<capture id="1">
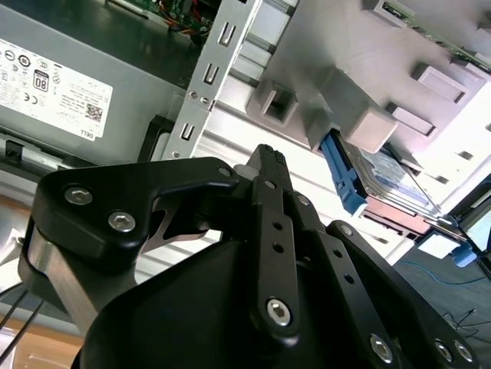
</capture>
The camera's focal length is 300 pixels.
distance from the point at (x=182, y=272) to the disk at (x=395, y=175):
26.7 centimetres
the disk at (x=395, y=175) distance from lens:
28.7 centimetres
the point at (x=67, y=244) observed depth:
7.2 centimetres
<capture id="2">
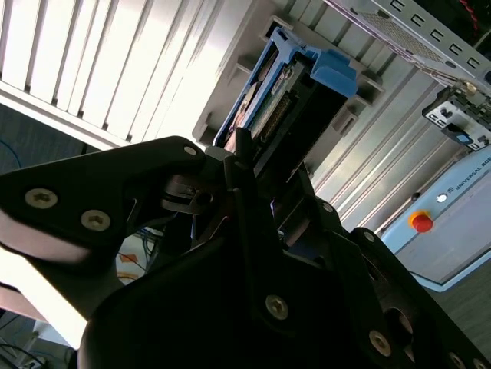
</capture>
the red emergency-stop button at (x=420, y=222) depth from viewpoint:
49.7 centimetres
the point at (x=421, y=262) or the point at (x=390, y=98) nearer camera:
The point at (x=390, y=98)
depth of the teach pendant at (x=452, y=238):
55.1 centimetres
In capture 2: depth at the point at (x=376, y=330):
7.4 centimetres
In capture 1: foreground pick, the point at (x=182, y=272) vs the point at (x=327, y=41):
The point at (x=182, y=272)
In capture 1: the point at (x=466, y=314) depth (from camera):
179.2 centimetres
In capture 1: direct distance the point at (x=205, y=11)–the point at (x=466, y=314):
228.5 centimetres
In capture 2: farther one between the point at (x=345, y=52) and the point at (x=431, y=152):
The point at (x=431, y=152)
